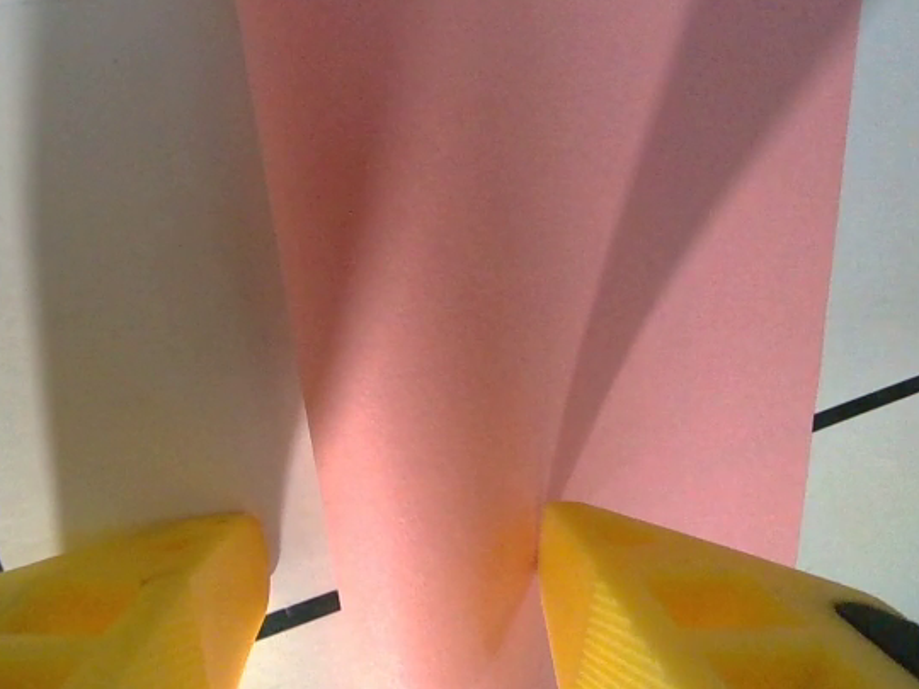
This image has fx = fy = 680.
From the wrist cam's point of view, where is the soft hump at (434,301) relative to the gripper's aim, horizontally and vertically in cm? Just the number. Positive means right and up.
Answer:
(0.5, 3.3)
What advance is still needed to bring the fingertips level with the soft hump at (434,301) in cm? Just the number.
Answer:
0.6
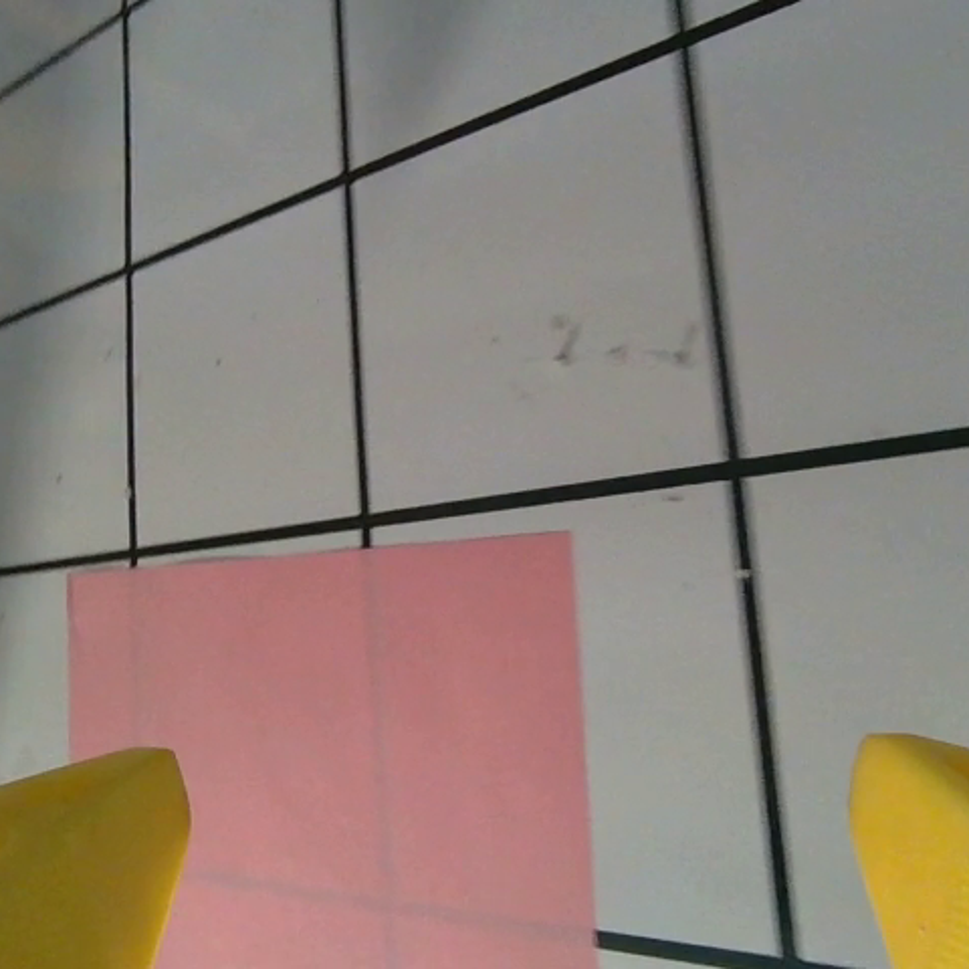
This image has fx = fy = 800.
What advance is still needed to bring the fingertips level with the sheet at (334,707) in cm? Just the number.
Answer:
10.1
